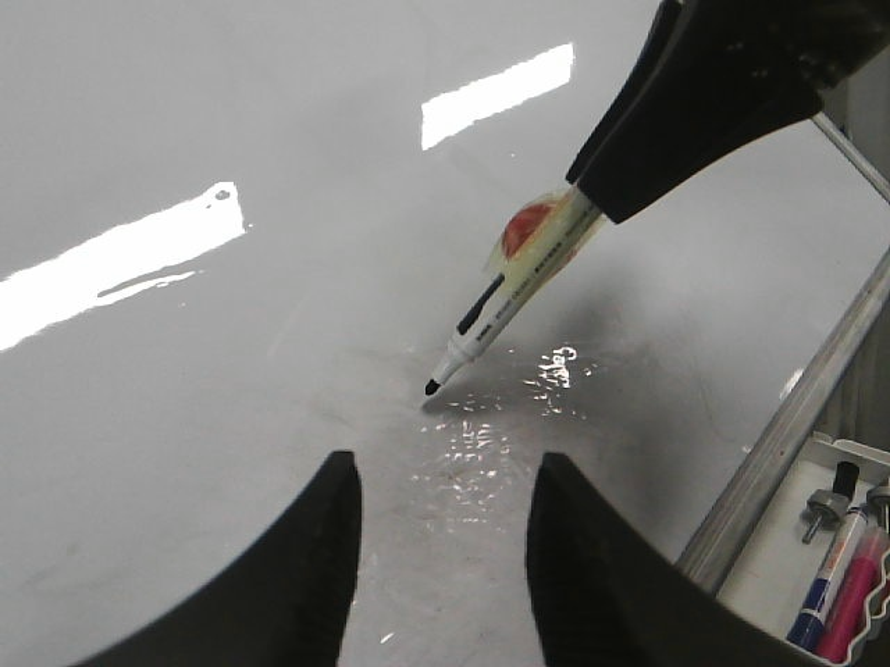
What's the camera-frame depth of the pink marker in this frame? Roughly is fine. 44cm
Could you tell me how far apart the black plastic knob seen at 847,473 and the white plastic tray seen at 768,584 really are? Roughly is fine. 12cm
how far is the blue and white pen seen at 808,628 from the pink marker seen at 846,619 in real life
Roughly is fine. 3cm
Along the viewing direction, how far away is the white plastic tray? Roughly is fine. 48cm
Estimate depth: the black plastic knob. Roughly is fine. 53cm
